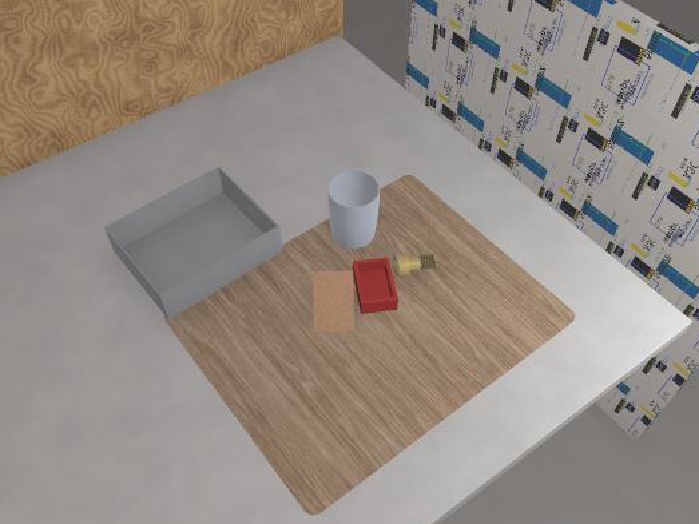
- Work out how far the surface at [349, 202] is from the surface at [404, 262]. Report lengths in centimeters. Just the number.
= 13.5
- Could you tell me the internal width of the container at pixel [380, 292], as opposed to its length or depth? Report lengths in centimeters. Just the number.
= 3.9
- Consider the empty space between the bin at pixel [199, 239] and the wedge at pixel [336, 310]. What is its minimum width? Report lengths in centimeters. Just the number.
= 8.6
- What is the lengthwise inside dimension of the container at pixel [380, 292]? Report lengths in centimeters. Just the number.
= 6.2
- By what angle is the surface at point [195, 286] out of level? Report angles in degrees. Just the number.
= 90
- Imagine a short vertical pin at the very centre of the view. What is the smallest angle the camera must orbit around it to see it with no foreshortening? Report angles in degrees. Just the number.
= 51
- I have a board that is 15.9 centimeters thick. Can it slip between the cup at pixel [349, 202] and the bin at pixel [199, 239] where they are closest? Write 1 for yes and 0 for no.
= 0
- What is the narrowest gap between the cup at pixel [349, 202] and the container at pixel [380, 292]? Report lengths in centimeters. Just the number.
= 3.9
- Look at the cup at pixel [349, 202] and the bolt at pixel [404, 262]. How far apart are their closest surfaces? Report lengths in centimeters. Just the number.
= 5.0
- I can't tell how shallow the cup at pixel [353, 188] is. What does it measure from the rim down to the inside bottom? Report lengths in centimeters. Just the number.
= 8.6
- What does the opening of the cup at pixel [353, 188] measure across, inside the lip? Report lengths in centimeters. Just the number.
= 6.8
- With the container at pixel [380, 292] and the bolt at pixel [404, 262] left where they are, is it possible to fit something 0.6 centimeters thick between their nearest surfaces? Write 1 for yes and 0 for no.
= 1
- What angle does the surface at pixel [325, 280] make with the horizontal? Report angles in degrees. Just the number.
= 35
